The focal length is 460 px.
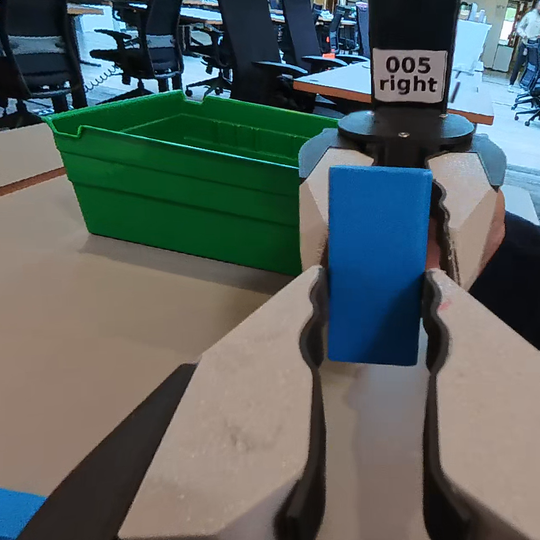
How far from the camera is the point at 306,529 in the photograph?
0.07 metres

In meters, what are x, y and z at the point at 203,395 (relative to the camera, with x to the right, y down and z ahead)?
(-0.011, 0.024, 0.090)

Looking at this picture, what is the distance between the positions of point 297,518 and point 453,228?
11.9 cm

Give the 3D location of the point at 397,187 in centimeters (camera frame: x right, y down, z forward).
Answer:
(3.6, -2.3, 12.6)

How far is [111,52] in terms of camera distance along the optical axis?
392.6cm

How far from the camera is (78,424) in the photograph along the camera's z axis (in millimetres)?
277

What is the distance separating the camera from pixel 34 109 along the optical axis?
12.037 feet

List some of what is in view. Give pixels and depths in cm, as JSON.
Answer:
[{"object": "green bin", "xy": [183, 180], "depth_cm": 41.9}, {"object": "blue pillar block", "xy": [378, 265], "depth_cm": 13.1}]

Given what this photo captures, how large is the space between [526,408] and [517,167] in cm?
431.0

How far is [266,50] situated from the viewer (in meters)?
2.46

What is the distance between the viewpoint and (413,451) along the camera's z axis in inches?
9.81

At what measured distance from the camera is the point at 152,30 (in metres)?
3.85

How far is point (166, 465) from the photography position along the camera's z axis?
0.08m
